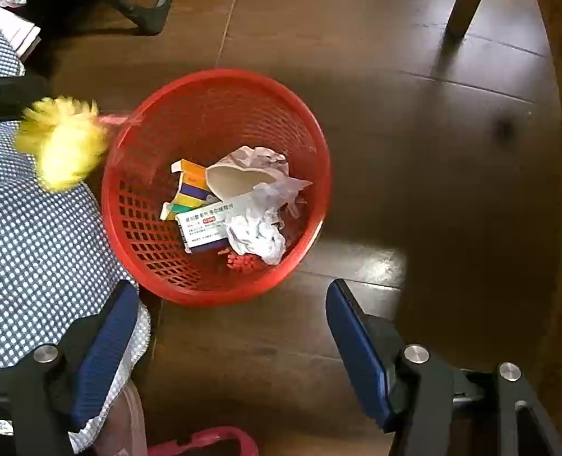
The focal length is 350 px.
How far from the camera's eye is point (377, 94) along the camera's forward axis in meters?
0.449

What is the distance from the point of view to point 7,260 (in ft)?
0.672

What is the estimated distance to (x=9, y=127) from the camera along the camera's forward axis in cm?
34.1

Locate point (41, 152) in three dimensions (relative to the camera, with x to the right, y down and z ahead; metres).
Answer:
(-0.102, -0.031, 0.120)

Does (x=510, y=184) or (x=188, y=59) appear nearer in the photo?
(x=510, y=184)

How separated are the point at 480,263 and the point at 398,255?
0.395 ft

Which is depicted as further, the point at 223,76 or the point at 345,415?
the point at 345,415

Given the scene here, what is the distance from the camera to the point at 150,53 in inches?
20.27

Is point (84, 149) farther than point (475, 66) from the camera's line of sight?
No

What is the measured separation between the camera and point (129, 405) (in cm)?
41.9

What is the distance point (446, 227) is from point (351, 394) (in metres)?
0.245

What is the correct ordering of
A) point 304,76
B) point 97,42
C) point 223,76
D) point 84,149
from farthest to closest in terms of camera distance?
point 97,42
point 304,76
point 223,76
point 84,149

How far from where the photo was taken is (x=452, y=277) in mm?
410

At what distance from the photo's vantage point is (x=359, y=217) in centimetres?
43.6

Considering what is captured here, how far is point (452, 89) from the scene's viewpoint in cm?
43.2

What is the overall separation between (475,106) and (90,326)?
521mm

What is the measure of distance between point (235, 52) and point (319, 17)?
0.489ft

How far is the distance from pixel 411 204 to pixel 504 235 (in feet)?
0.483

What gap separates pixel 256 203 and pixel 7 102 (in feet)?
0.764

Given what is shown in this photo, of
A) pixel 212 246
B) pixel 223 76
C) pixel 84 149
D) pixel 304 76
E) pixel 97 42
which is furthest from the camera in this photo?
pixel 97 42

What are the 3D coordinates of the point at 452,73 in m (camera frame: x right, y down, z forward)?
(0.265, -0.221, 0.435)

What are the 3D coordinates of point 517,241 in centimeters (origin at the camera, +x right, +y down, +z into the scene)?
(33.1, 2.7, 39.9)

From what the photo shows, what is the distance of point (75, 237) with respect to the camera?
0.286 metres
